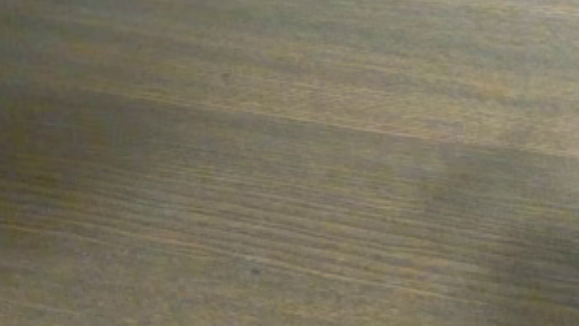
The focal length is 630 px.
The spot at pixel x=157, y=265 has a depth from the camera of 371 mm.
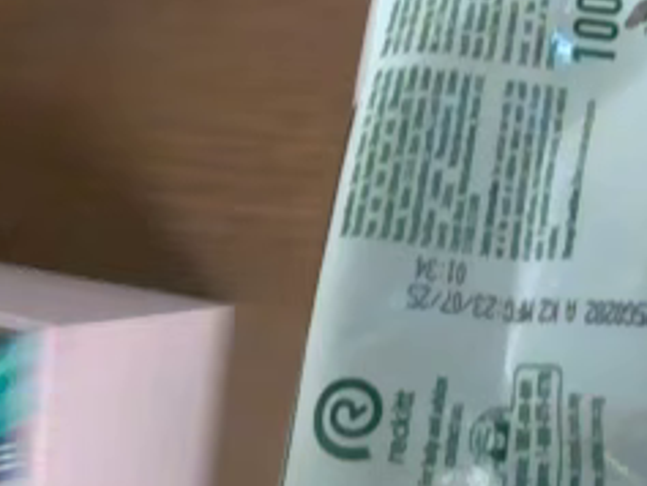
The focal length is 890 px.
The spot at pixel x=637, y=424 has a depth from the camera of 73 mm.
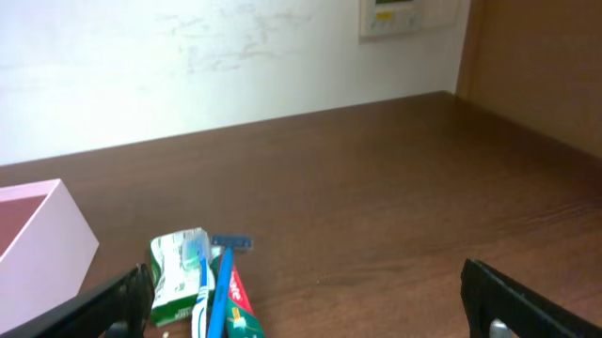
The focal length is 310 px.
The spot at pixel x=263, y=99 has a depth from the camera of 608 mm.
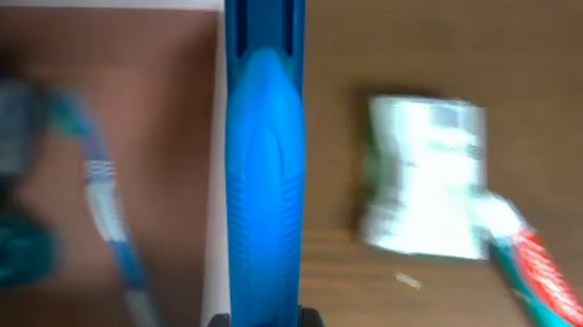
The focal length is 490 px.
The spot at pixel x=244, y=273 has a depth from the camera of 64 mm.
